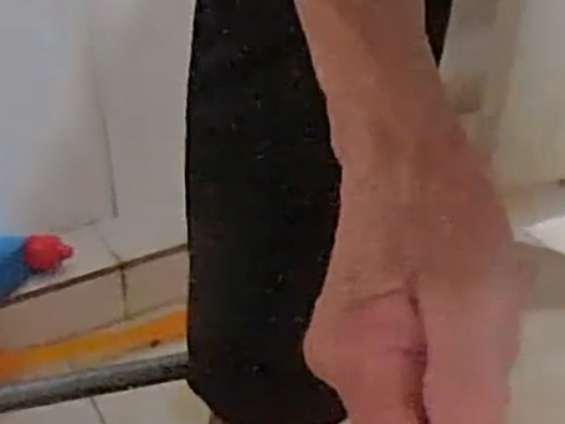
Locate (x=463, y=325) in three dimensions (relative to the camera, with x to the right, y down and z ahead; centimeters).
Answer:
(5.3, 3.4, 26.7)

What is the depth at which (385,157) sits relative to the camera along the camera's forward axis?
0.962ft

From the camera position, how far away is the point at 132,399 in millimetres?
720

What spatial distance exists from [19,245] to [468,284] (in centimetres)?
61.0

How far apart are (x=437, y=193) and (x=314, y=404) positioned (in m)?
0.361

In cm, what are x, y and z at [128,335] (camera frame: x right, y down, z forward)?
(-14.8, 11.9, 83.8)

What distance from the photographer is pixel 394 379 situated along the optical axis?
0.273 m

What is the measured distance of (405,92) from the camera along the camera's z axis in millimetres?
299

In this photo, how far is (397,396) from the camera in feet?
0.896

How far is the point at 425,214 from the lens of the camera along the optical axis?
0.281 meters

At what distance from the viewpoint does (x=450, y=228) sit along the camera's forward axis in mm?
279

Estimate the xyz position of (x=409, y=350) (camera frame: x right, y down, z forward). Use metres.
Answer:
(0.038, 0.042, 0.275)

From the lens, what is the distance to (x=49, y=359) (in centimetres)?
77.9

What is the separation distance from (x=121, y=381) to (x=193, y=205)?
1.015ft

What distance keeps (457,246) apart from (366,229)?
0.029 meters

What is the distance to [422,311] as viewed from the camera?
0.897ft

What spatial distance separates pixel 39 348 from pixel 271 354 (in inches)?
10.97
